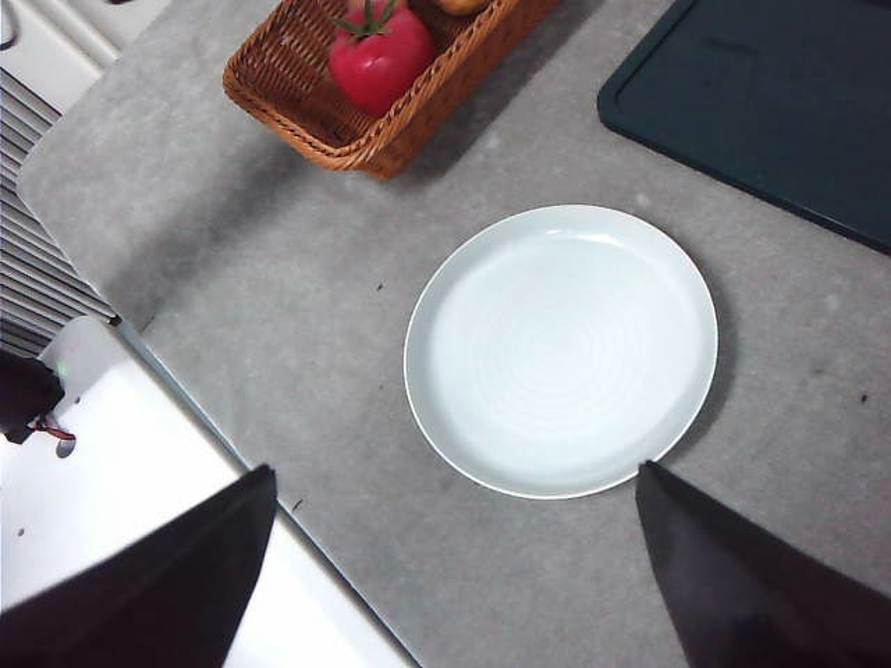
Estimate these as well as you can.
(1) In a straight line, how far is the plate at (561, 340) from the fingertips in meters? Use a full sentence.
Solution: Right now, the plate at (561, 340) is 0.269 meters from the gripper tips.
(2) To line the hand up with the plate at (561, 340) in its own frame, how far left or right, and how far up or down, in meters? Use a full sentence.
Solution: Move the gripper 0.064 meters to the right and 0.071 meters down.
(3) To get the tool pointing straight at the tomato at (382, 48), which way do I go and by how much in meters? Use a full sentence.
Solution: The gripper is lined up with the tomato at (382, 48) once it moves 0.053 meters to the left and 0.098 meters up.
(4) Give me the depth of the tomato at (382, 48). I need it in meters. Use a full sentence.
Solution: From where the picture was taken, the tomato at (382, 48) is about 0.446 meters away.
